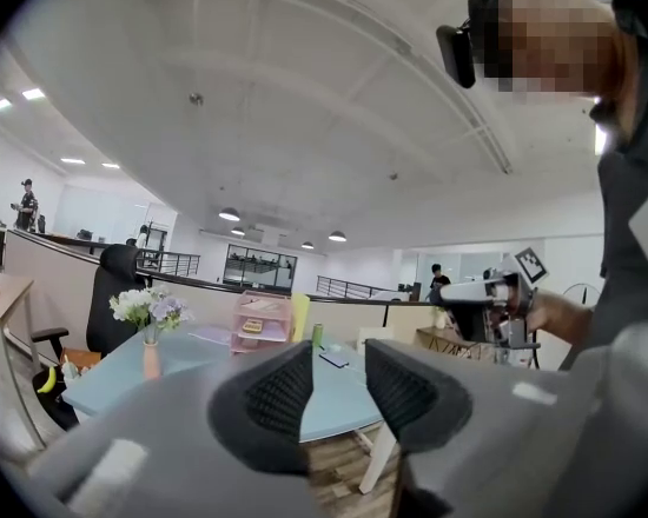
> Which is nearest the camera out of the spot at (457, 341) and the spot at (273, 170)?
spot at (457, 341)
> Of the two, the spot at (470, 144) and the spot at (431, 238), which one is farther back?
spot at (431, 238)
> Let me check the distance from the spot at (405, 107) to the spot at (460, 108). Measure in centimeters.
77
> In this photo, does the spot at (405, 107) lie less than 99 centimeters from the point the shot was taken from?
no
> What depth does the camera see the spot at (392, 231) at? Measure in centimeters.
460
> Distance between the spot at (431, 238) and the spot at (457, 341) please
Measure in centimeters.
291
